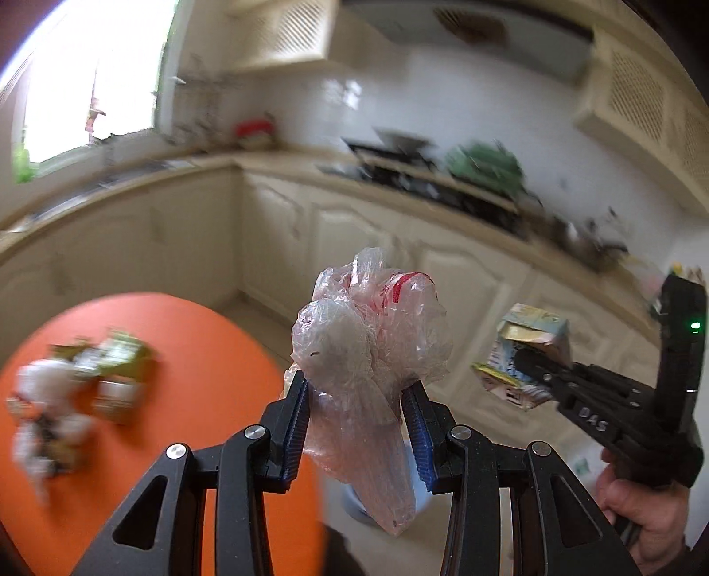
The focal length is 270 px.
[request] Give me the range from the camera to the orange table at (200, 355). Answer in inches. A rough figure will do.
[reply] 14 in or so.
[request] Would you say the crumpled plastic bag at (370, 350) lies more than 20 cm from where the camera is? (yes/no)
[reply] no
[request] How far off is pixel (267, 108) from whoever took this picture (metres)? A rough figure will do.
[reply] Somewhere near 1.33 m.
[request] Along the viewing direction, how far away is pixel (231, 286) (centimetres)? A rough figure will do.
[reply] Estimated at 119 cm.
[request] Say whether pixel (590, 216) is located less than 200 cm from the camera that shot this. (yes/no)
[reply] yes
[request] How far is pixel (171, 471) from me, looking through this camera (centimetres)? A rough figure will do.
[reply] 5 cm or so.
